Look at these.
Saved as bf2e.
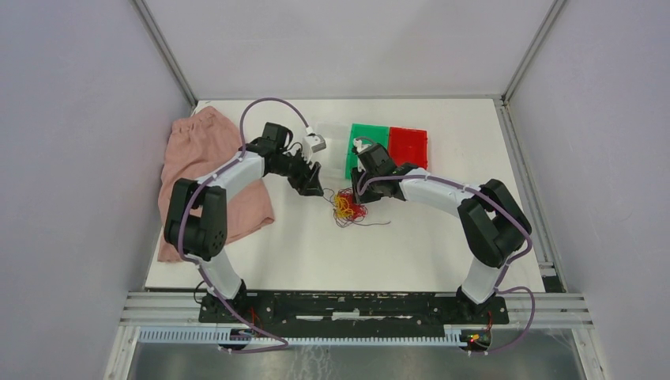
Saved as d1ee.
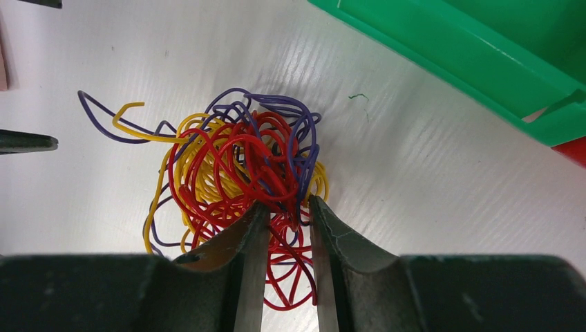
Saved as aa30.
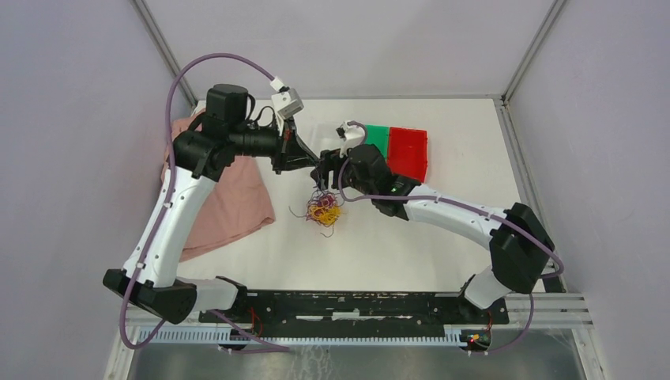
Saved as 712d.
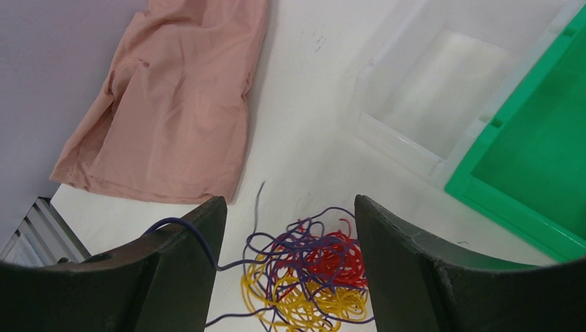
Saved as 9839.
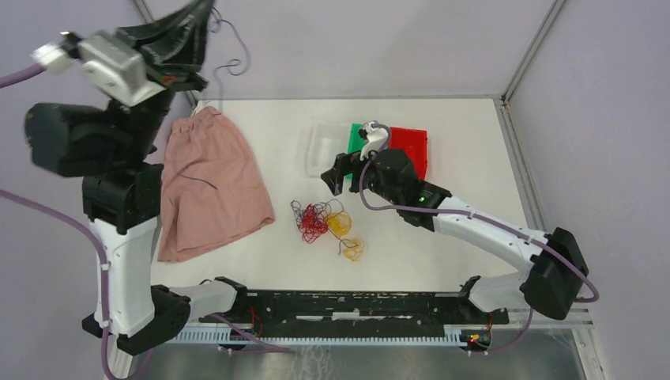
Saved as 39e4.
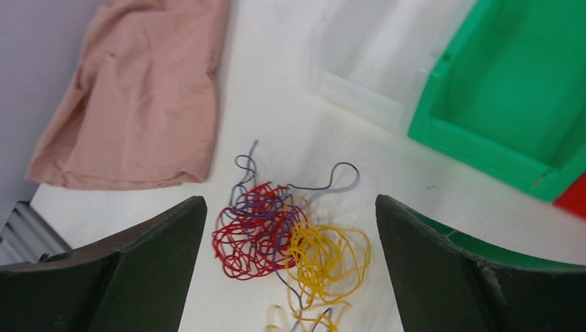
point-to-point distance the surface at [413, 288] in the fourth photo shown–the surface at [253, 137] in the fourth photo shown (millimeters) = 355
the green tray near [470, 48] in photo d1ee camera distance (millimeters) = 109
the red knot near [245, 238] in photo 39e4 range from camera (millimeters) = 347
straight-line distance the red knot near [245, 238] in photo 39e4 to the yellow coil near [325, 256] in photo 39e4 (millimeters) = 96
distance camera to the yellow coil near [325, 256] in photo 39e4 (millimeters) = 312
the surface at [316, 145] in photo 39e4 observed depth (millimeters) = 348
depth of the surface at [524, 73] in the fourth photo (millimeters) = 236
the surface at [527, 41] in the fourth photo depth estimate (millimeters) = 288
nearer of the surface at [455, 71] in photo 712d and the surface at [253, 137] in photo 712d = surface at [455, 71] in photo 712d
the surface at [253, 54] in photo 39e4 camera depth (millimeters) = 419
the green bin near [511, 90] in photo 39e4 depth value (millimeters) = 279
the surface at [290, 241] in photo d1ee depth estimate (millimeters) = 164
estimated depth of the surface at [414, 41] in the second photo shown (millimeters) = 119
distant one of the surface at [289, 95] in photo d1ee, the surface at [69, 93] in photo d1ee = surface at [69, 93] in photo d1ee
